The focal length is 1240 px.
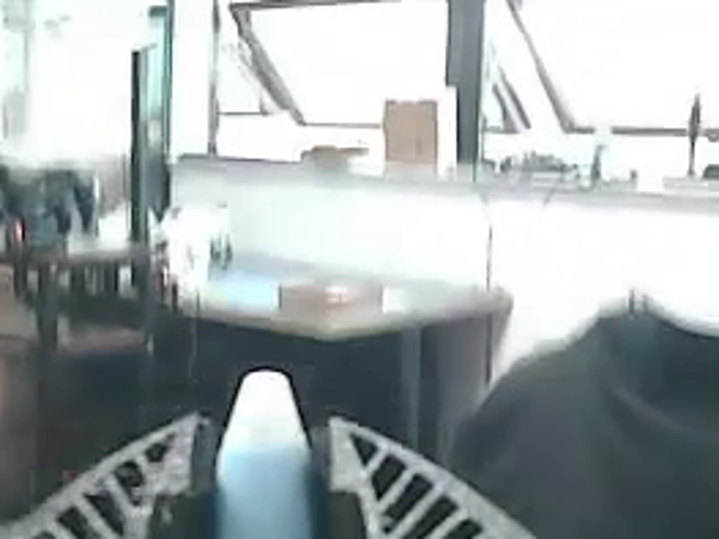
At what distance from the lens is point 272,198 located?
3468 mm

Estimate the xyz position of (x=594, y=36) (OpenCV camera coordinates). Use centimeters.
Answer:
(54.0, -53.4, 283.9)

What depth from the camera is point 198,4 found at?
351.8cm

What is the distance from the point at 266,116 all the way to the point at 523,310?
961mm

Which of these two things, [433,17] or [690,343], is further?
[433,17]

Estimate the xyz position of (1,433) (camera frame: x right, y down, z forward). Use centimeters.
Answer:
(-75.5, 34.6, 261.3)

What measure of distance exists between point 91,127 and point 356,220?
2.556 ft

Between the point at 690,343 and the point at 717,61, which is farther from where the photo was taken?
the point at 717,61

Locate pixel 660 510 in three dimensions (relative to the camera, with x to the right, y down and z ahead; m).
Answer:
(0.151, 0.121, 0.628)

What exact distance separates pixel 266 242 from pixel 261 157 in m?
0.240

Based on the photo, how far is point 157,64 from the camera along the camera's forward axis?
135.65 inches

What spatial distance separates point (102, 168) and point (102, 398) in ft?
2.940

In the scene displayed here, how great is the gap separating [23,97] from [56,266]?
0.805 meters

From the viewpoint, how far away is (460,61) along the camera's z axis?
311.5 centimetres

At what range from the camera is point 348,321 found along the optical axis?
252.5cm

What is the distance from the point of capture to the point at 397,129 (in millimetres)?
3230

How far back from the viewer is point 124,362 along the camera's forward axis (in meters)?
2.732

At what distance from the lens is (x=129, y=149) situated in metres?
3.431

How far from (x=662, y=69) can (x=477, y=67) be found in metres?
0.511

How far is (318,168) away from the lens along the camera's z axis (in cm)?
337.9
